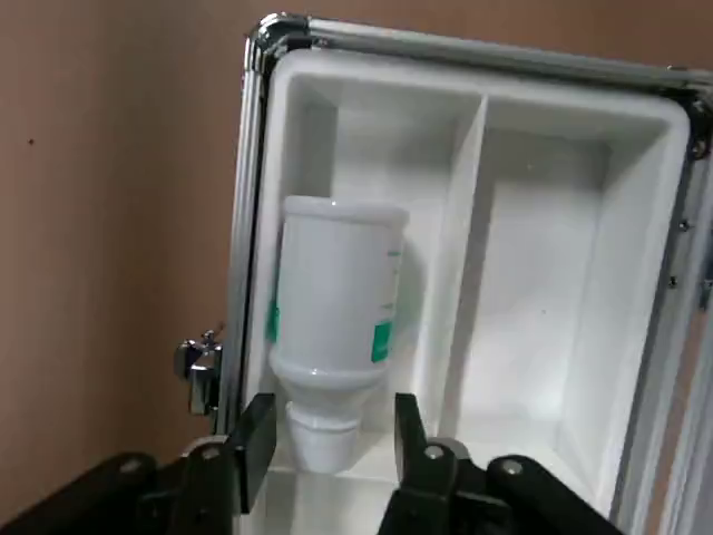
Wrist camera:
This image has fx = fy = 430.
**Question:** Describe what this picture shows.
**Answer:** Black gripper fingers reach toward a white plastic bottle lying cap-down in a white compartmented case with a metal frame, against a brown surface.

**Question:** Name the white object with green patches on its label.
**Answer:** A plastic bottle.

**Question:** how far the point at pixel (333, 308) from the surface at (458, 237)
Use a full sentence.
**Answer:** The straight-line distance between the point at pixel (333, 308) and the surface at (458, 237) is 2.1 in.

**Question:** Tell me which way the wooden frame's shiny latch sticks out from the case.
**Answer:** The frame is metal, not wooden; its latch sticks out to the left.

**Question:** Which one is deeper in the image, the surface at (458, 237) or the surface at (159, 342)? Use a full sentence.
**Answer:** Of the pair the surface at (159, 342) and the surface at (458, 237), the one farther out is the surface at (159, 342).

**Question:** I wonder if the surface at (212, 154) is further away from the camera than the surface at (313, 441). (Y/N)
**Answer:** Y.

**Question:** Estimate the camera's range to the point at pixel (333, 308). Use a full sentence.
**Answer:** In this image, the depth of the point at pixel (333, 308) is roughly 5.6 in.

